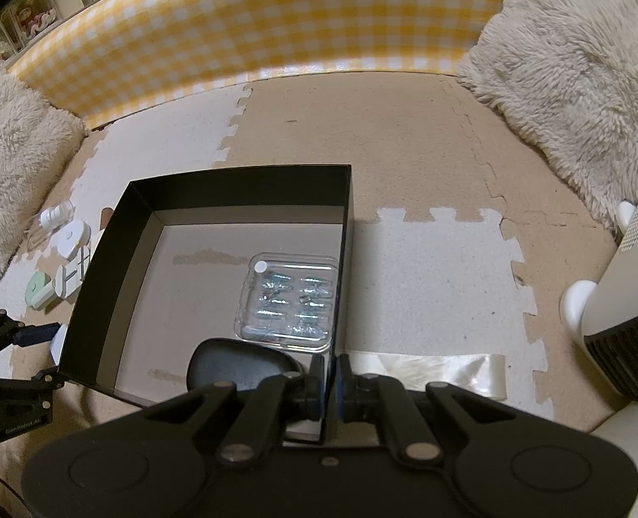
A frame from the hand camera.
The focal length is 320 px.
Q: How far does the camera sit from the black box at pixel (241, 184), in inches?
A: 9 inches
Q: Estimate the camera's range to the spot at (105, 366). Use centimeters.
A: 21 centimeters
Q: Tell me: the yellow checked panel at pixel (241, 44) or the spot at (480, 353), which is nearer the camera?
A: the spot at (480, 353)
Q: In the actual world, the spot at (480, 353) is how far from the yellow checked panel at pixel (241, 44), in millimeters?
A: 473 millimeters
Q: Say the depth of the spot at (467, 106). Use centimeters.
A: 34 centimeters
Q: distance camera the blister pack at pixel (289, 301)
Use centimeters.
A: 23 centimeters
